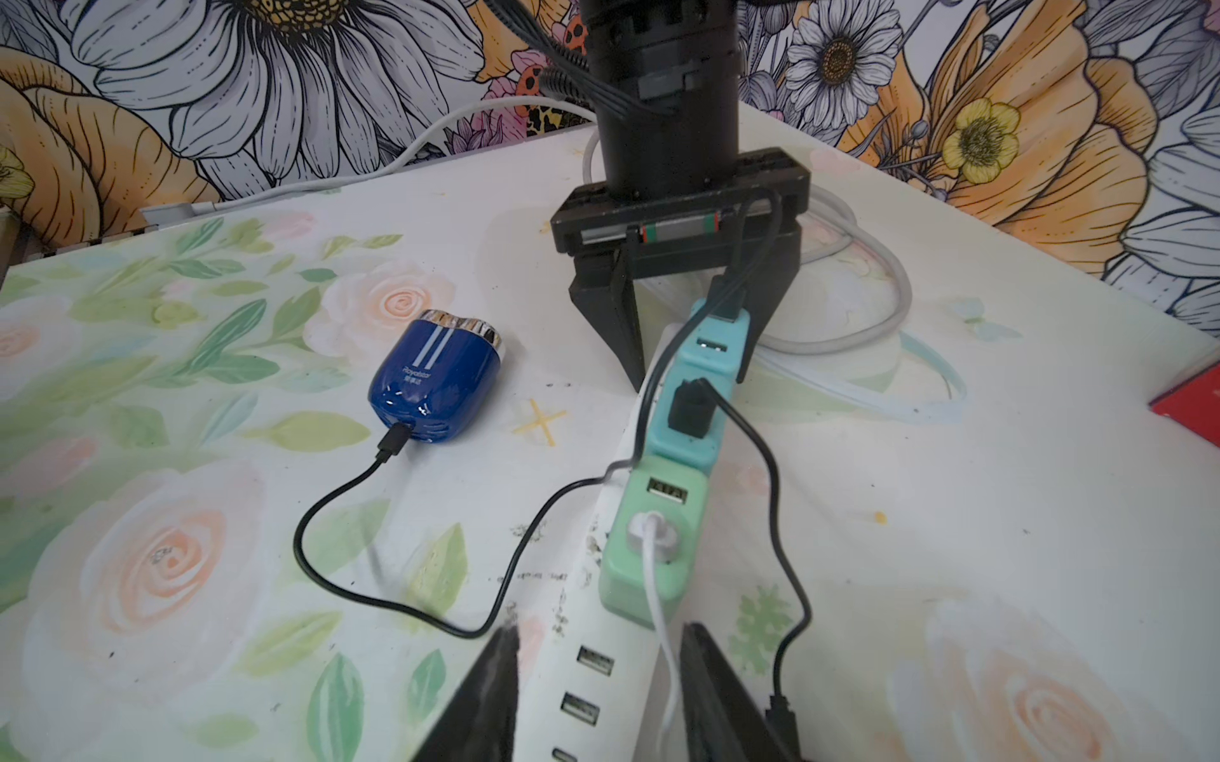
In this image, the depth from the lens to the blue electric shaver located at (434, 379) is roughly 21.1 cm.
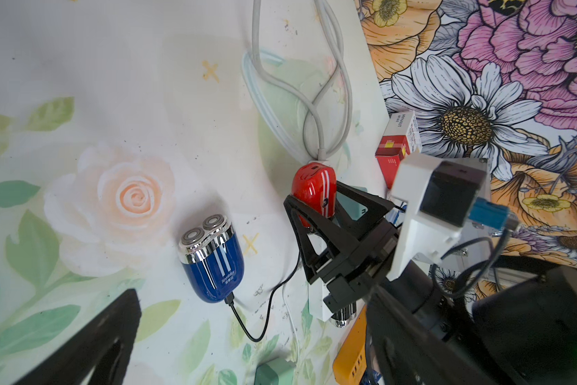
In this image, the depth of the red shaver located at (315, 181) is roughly 24.2 cm.
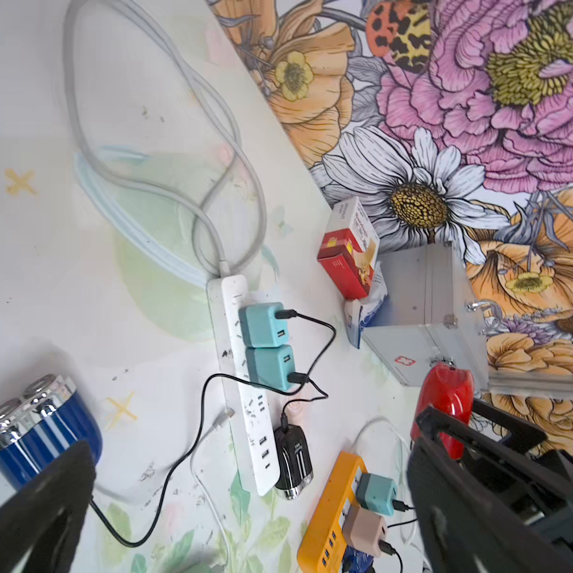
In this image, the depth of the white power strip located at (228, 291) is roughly 34.5 cm.
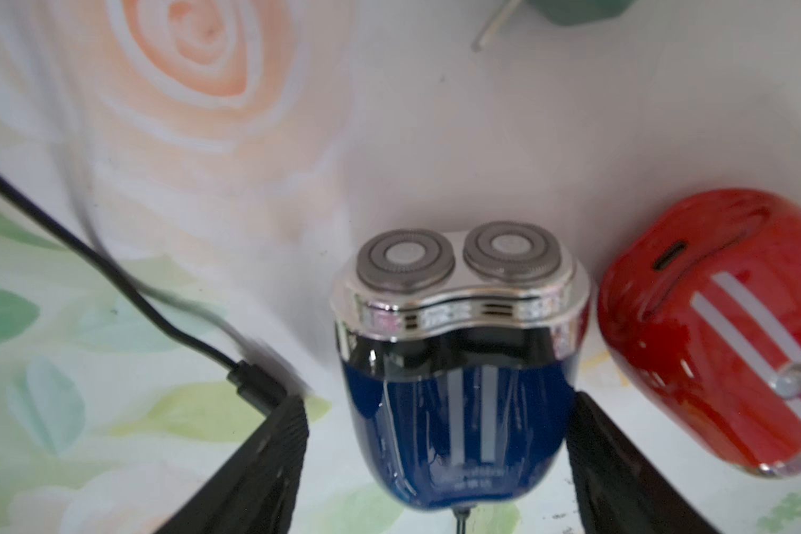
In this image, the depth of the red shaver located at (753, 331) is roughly 7.8 cm.
